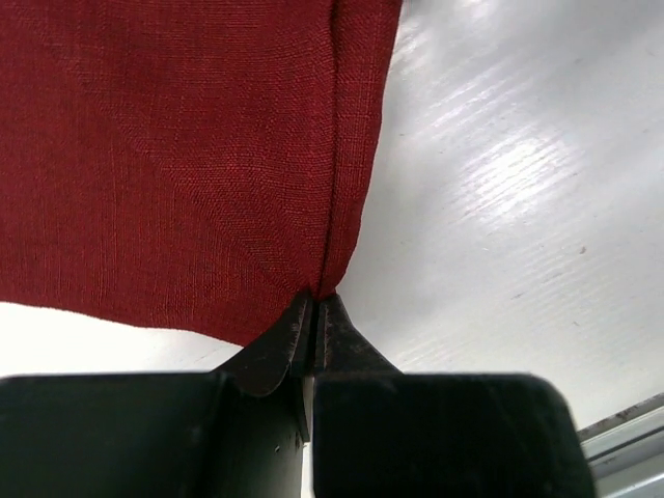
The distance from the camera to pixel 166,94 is 5.8in.
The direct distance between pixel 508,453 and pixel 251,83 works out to 5.6in.
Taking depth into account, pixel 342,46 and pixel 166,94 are 2.6in apart.
